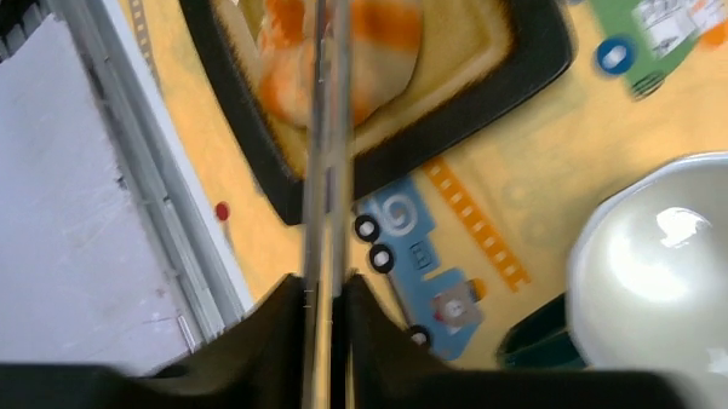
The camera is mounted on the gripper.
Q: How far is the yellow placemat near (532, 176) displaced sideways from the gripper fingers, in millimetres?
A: 107 millimetres to the right.
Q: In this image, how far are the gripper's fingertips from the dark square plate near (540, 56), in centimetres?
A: 16.5 centimetres.
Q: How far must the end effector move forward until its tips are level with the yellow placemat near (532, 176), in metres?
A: 0.106 metres.
